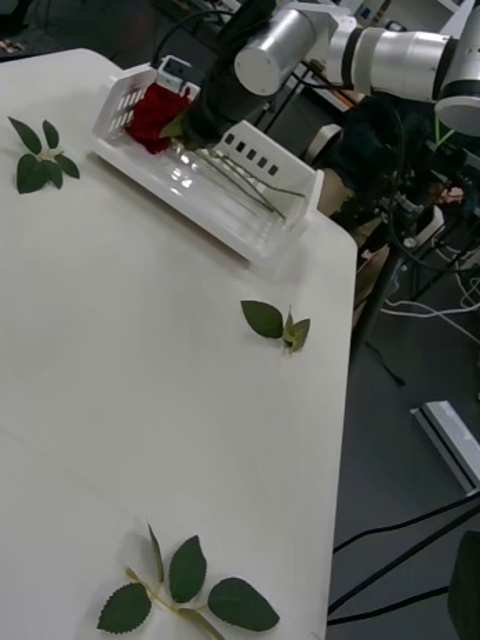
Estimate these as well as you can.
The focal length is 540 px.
* **camera-nearest of the red bloom at (152, 113) and the spot at (308, 479):** spot at (308, 479)
* **sensor-to-spot at (333, 639) distance (cm):** 148
* **nearest to cam (the spot at (149, 17)|the spot at (159, 526)):** spot at (159, 526)
